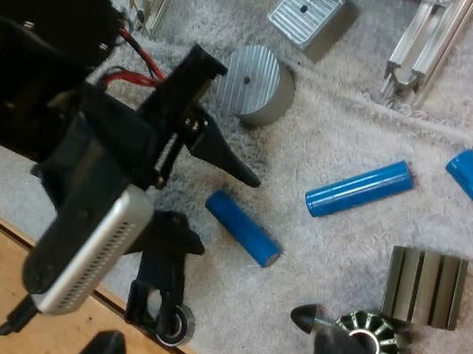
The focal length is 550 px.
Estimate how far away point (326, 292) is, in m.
0.361
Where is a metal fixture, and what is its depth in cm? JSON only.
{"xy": [423, 291], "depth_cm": 29.7}
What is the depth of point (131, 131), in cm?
27.1
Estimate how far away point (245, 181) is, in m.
0.374
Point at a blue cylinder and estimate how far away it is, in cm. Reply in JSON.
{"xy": [250, 235], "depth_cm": 37.7}
